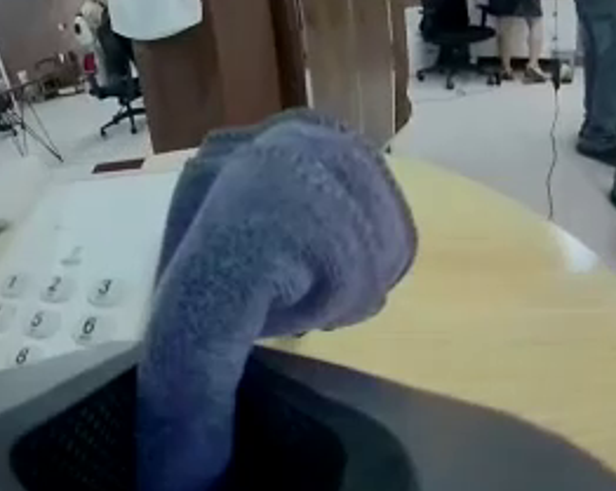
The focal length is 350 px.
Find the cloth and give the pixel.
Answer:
[257, 261]

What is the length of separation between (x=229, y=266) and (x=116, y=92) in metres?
3.128

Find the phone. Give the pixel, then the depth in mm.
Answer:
[24, 285], 140 mm

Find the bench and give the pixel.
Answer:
[539, 311]

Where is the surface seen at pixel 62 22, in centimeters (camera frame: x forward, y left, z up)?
(367.5, 349.9, 328.6)

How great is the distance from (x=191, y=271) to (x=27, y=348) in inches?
4.33

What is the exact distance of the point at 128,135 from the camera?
261.4 cm

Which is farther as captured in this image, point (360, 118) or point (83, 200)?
point (360, 118)

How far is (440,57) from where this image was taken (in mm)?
2961

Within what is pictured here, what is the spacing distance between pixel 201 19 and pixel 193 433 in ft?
2.567

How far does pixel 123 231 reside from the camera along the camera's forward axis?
16.0 cm

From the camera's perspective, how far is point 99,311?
0.134 metres

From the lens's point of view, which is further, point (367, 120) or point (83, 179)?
point (367, 120)

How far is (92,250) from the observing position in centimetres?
15.3

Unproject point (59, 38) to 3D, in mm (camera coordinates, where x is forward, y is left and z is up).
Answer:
(3761, 3562, 3043)

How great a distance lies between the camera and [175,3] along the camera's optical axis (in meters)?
0.581

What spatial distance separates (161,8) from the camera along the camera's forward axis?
60.2 centimetres

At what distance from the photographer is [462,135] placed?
6.395 ft

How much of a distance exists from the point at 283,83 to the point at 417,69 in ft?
8.613

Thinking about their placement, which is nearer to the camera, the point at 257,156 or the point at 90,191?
the point at 257,156
